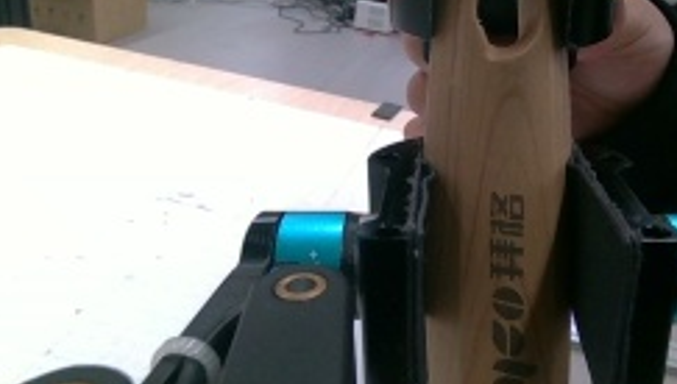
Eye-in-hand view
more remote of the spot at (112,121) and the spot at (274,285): spot at (112,121)
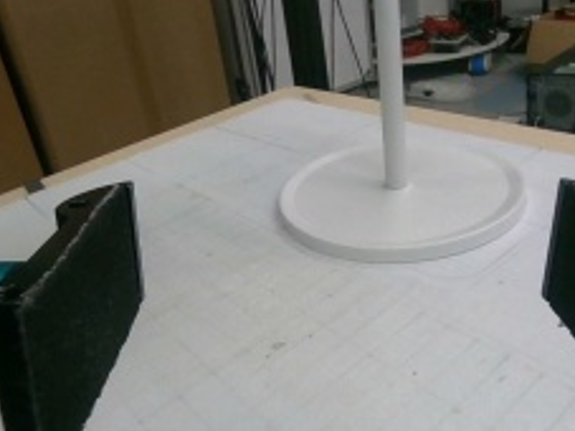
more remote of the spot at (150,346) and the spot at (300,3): spot at (300,3)
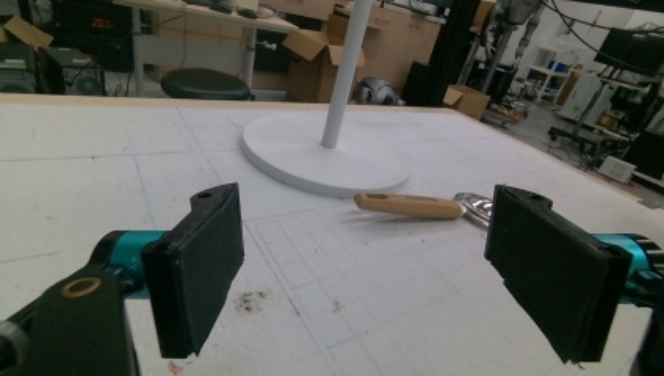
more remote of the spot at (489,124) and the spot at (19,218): spot at (489,124)
